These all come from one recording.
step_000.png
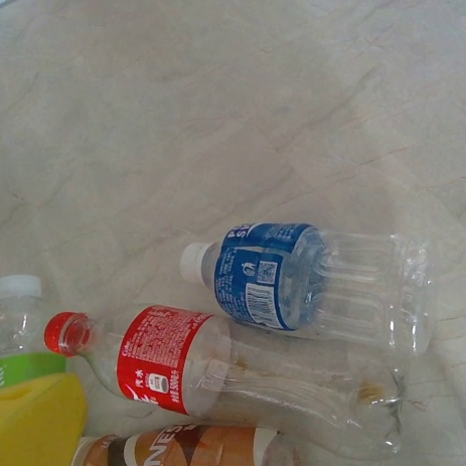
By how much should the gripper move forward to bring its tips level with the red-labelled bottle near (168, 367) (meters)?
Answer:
0.101 metres.
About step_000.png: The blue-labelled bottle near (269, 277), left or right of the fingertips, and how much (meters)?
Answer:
Left 0.005 metres.
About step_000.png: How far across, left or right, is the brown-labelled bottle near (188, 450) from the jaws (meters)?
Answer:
Left 0.049 metres.
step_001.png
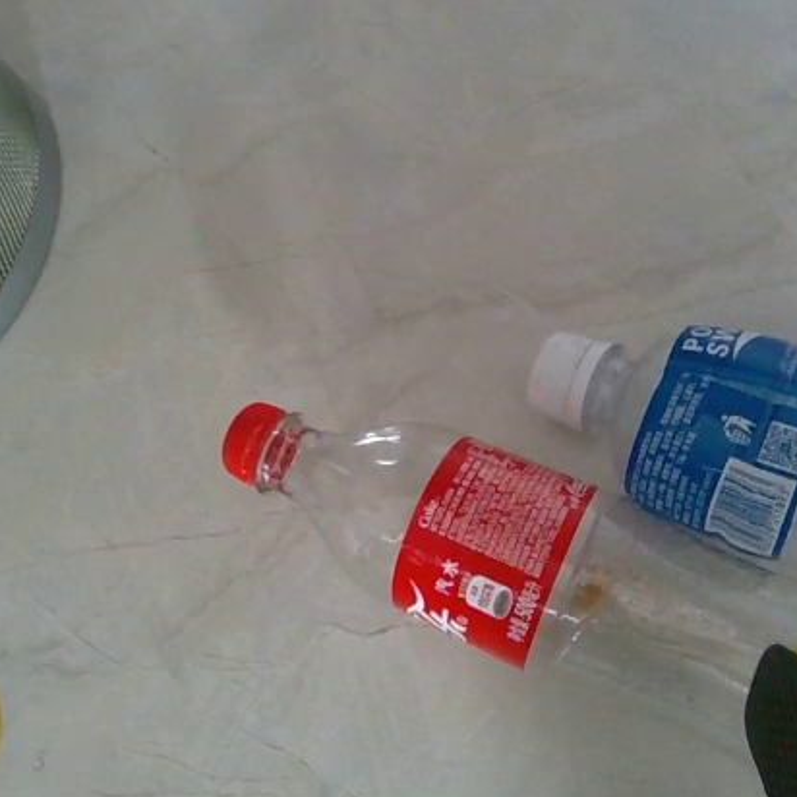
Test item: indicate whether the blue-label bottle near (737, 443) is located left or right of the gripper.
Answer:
Right.
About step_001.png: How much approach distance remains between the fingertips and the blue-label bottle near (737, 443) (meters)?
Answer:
0.113 metres.
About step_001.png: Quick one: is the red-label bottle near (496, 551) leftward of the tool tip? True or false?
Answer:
False.
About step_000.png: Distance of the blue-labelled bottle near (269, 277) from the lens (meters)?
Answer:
0.215 metres.
